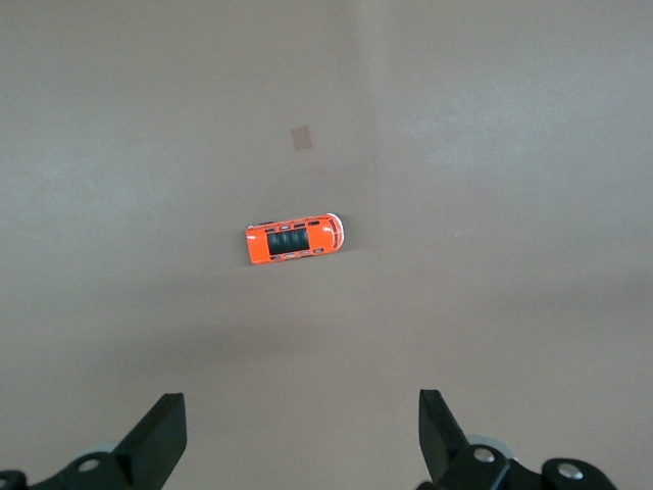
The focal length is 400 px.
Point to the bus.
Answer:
[294,240]

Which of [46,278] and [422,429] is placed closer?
[422,429]

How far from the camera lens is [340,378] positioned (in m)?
0.567

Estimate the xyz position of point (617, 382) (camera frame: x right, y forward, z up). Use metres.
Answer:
(0.414, 0.563, -0.191)

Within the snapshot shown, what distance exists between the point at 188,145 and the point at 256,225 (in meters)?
0.138

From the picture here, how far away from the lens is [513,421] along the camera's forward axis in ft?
1.880

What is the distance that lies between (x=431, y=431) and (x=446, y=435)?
15mm

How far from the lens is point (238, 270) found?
54.7 cm

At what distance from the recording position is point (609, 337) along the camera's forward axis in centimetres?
55.3

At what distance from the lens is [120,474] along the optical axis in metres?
0.101

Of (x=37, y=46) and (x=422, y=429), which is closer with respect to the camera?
(x=422, y=429)

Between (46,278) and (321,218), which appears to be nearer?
(321,218)

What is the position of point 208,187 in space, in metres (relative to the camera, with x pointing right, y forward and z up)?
(-0.163, 0.531, 0.084)

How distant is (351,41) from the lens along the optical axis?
503 millimetres

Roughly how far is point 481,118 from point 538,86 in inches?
3.27

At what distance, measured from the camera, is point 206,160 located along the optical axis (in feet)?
1.727

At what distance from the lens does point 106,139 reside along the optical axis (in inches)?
20.57

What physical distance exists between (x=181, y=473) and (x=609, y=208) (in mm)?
719
